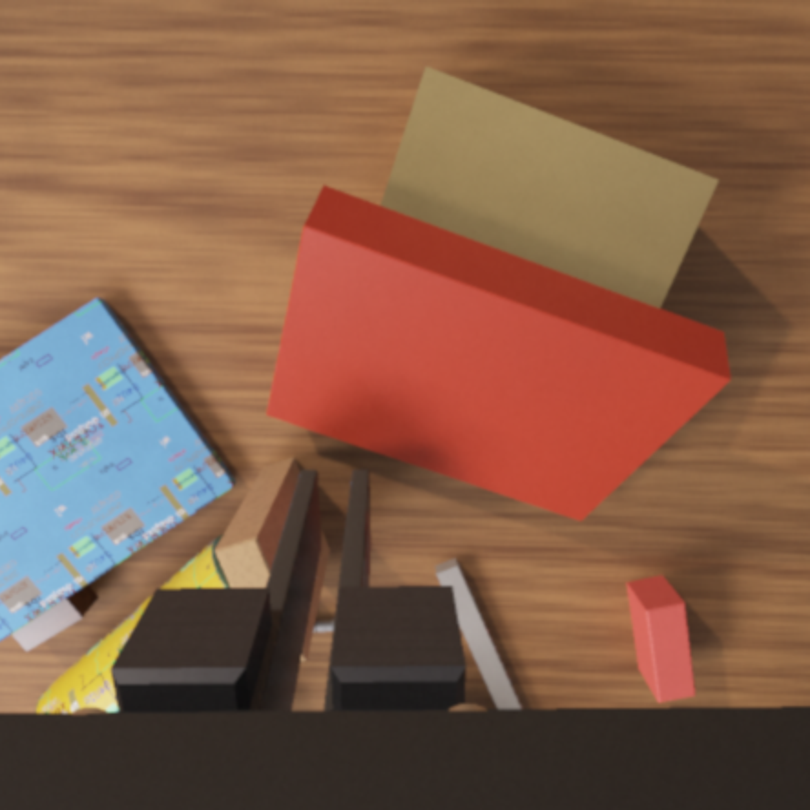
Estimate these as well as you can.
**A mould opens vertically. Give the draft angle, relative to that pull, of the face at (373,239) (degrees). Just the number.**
38

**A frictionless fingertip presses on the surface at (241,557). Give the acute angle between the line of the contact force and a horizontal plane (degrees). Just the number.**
90

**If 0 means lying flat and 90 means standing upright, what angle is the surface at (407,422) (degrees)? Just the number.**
37

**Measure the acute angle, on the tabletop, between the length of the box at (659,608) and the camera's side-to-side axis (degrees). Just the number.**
77

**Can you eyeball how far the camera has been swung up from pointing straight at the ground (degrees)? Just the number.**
13

